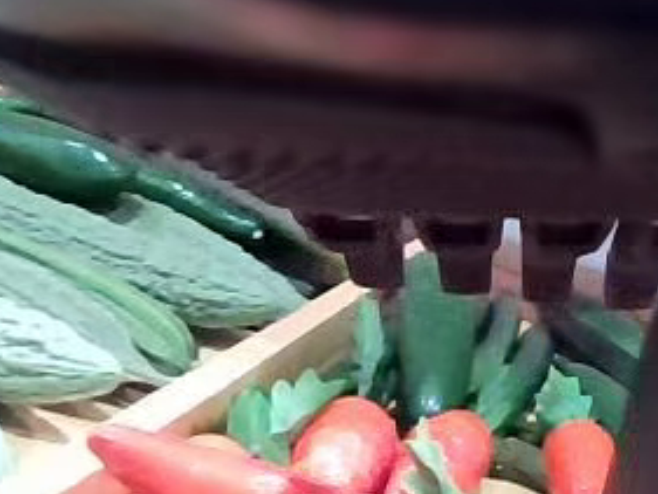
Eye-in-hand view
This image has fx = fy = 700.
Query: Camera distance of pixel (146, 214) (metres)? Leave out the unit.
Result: 0.469
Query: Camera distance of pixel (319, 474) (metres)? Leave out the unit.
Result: 0.277
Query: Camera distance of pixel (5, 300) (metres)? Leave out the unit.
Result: 0.339
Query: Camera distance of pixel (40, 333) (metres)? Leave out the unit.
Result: 0.323
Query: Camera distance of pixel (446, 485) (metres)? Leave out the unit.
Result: 0.283
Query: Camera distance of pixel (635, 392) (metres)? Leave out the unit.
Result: 0.065
